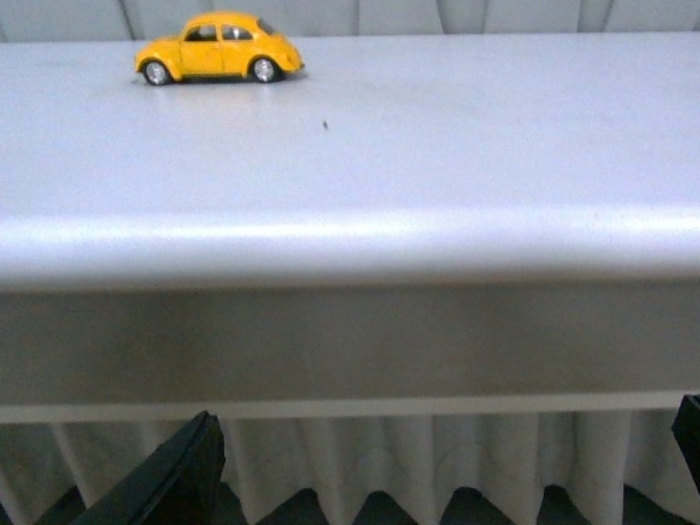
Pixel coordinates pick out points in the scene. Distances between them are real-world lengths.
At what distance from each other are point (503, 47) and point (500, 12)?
60mm

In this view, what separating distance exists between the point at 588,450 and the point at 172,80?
761 millimetres

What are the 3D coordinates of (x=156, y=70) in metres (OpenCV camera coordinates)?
(-0.136, -0.136, 0.411)

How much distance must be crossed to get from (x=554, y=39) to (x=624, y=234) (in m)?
0.45

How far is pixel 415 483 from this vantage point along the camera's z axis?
847 millimetres

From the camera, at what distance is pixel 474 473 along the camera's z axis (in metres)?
0.87

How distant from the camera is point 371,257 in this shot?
19.7 centimetres

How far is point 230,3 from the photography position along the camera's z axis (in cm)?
57.5

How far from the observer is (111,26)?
23.86 inches

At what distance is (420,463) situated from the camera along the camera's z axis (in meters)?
0.83

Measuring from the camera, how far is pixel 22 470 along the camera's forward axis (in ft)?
2.92

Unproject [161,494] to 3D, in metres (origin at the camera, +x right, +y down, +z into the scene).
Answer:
(-0.026, 0.032, 0.078)

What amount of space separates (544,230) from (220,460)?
14.1cm

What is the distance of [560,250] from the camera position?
195 mm

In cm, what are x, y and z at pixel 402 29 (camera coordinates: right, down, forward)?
(5.3, -23.5, 57.7)

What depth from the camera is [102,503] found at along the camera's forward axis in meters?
0.08
